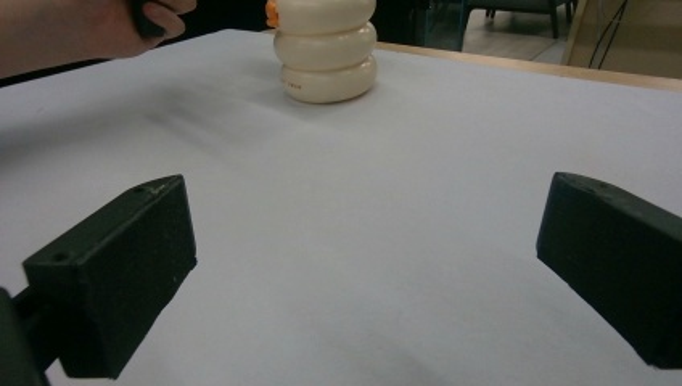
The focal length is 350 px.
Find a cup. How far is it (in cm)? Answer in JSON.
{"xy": [325, 49], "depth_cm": 31.3}
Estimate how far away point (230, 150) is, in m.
0.290
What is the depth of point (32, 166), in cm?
29.6
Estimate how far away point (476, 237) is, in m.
0.187
